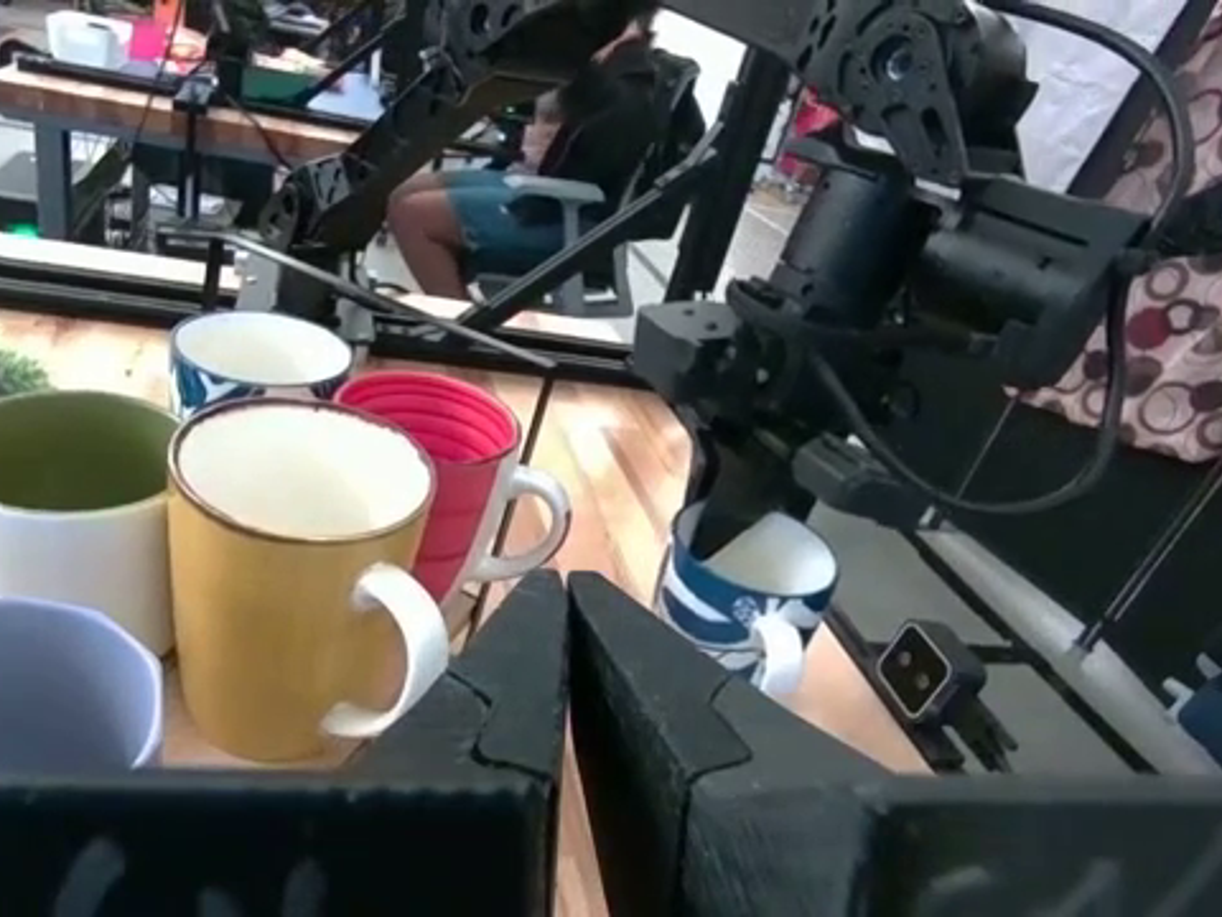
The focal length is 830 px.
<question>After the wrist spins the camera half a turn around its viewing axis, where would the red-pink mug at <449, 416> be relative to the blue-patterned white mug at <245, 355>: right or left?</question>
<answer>left</answer>
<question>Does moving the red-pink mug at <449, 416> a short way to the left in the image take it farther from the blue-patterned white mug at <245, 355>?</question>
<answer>no</answer>
